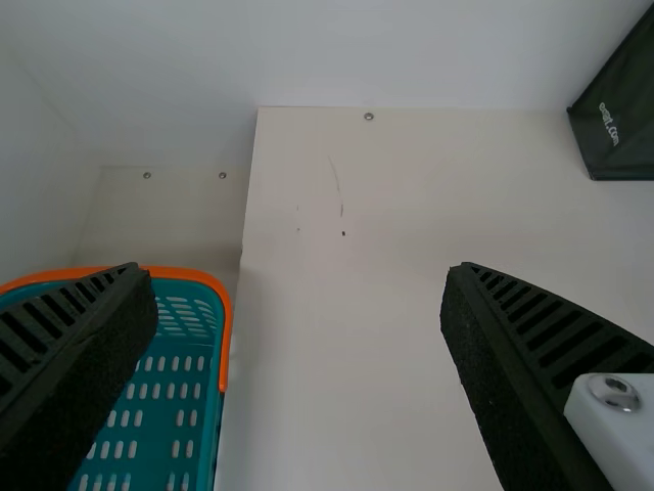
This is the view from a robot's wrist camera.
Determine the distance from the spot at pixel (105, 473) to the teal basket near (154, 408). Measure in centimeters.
Approximately 8.4 centimeters

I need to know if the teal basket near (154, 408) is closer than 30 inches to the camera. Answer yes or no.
Yes

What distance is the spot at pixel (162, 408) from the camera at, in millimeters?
Approximately 519 millimeters

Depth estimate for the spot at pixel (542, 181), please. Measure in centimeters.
Approximately 55.0 centimeters

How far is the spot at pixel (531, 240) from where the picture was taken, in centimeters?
Approximately 50.6 centimeters

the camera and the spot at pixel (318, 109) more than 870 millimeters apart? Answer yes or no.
No

